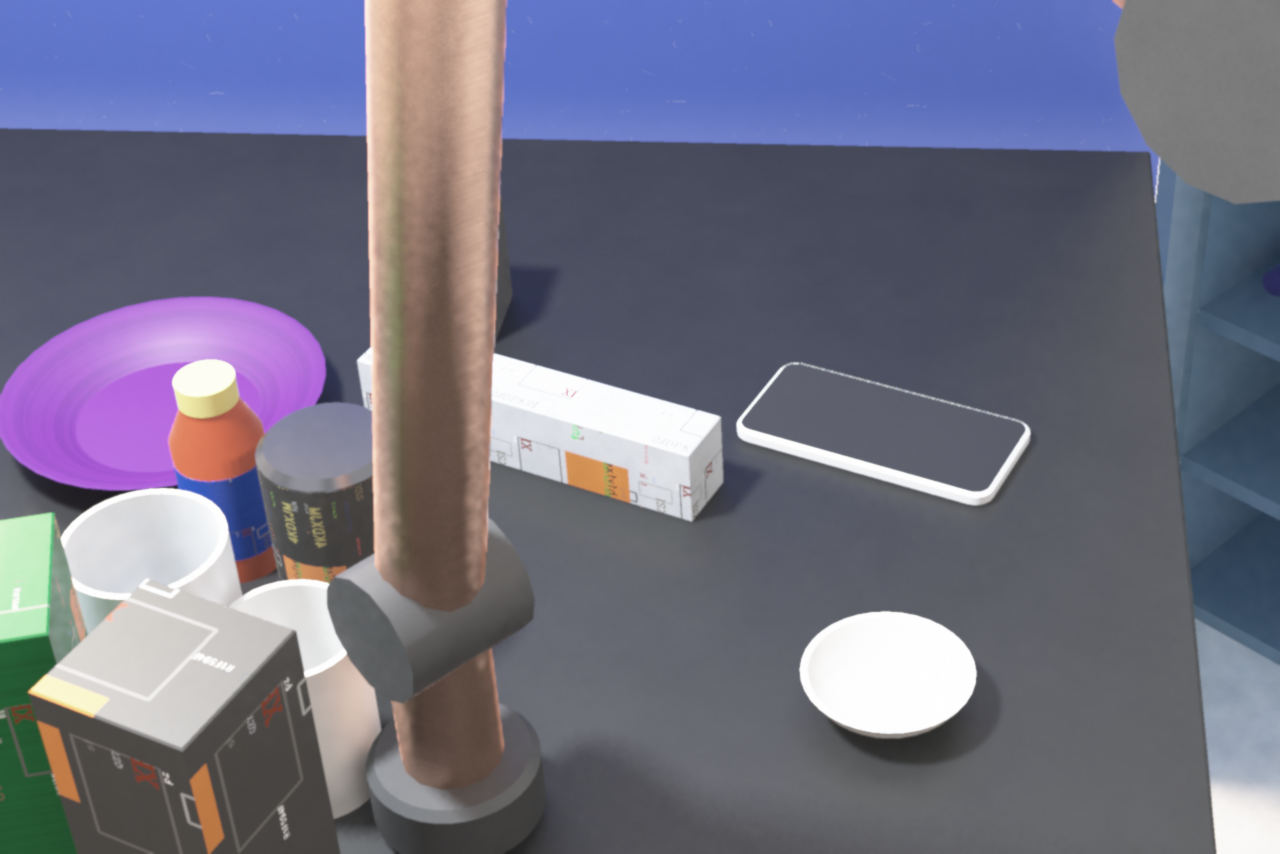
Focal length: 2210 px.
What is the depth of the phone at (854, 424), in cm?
123.9
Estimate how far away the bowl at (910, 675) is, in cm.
102.2
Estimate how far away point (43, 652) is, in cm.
81.1
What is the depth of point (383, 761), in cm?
97.2
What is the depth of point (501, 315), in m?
1.299
